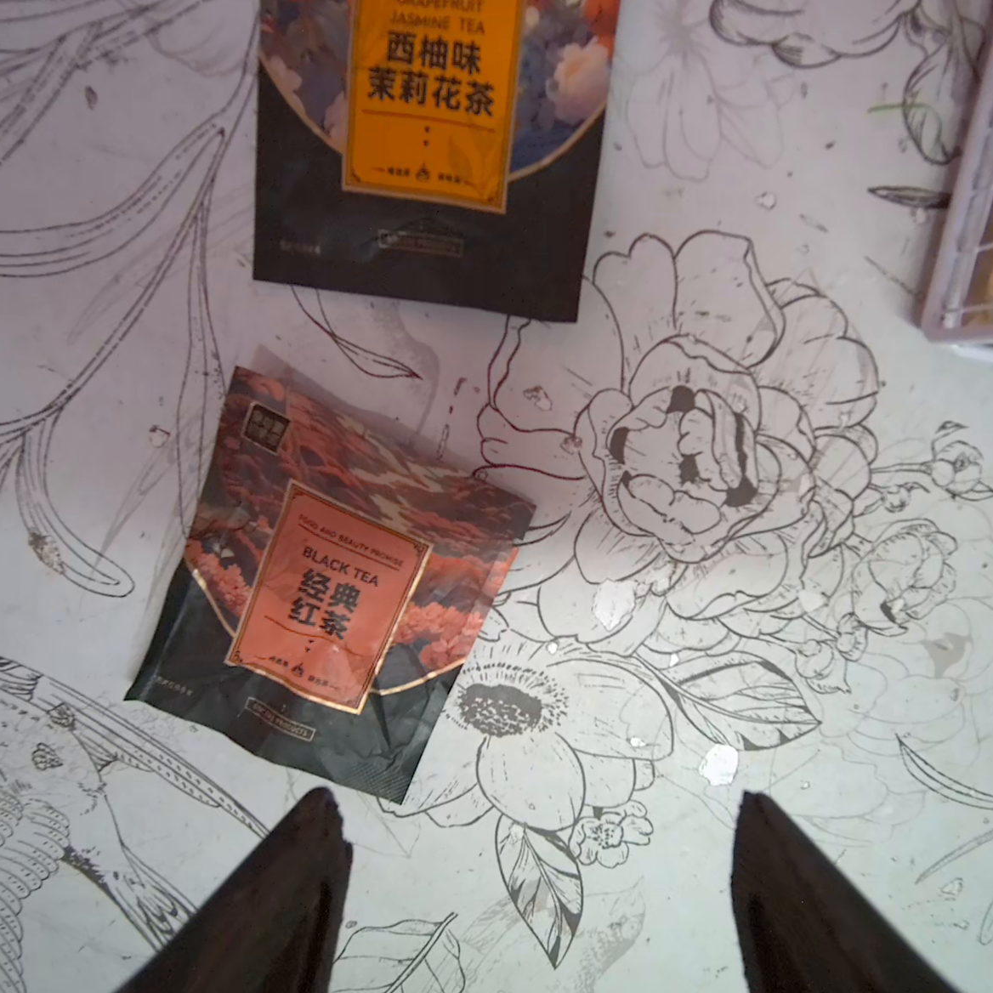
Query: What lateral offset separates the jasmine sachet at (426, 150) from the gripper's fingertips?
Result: Left: 2.6 centimetres.
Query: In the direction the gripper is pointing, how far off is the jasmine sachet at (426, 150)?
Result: 8.6 centimetres.
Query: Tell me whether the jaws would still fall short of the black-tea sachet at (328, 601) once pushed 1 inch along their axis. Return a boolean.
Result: True
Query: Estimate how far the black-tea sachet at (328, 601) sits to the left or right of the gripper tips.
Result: Left: 5.4 centimetres.
